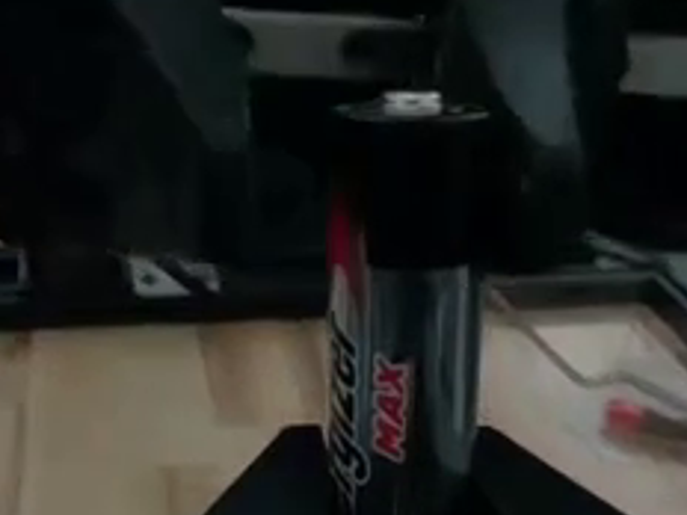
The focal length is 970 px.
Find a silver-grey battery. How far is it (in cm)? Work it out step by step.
Pixel: (407, 285)
Edge pixels: (329, 359), (477, 363)
Size in pixels = √((477 − 329)² + (363 − 359)²) = 148 px
True size ≈ 1.4 cm
Distance from the camera = focal length × true size / size in pixels = 970 × 1.4 / 148 = 9.2 cm
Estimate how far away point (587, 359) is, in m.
0.55
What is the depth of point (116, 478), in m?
0.45
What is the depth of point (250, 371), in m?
0.53
